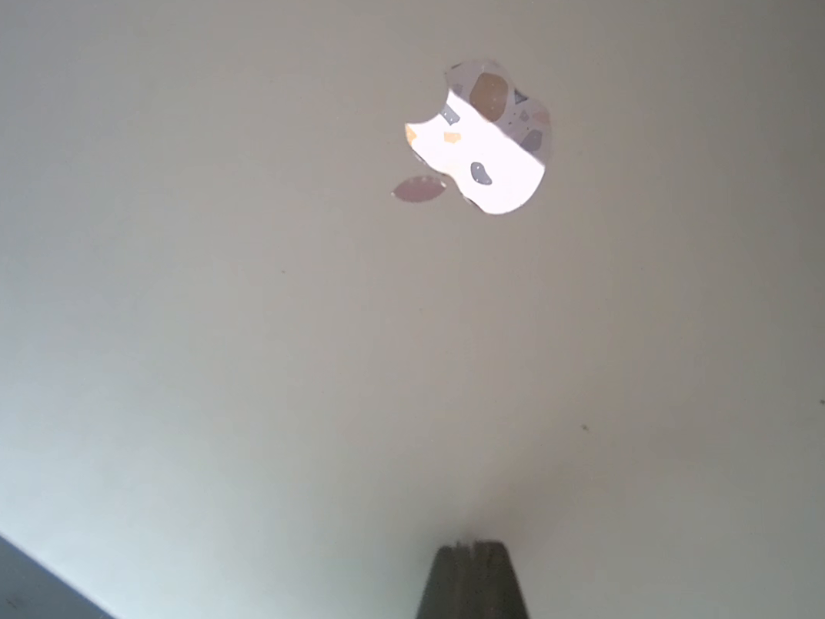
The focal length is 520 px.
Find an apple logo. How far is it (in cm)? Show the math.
Position in the image: (481, 147)
Opposite edges: (409, 124), (548, 149)
Span in pixels = sqrt((548 - 409)^2 + (149 - 124)^2) = 141 px
Actual span ≈ 3.1 cm
Depth = focal length * actual span / span in pixels = 520 * 3.1 / 141 = 11.4 cm
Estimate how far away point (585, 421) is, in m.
0.115
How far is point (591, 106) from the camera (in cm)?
11.7
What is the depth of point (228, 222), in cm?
9.7
